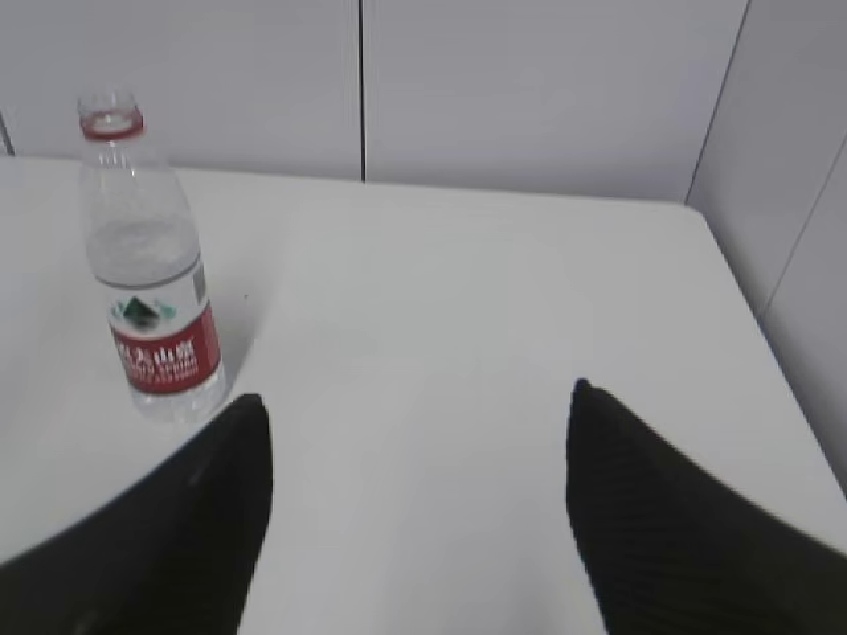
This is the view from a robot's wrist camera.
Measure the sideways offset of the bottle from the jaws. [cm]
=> Left 15.2 centimetres.
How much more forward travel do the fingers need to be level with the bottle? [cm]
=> ~25.0 centimetres.
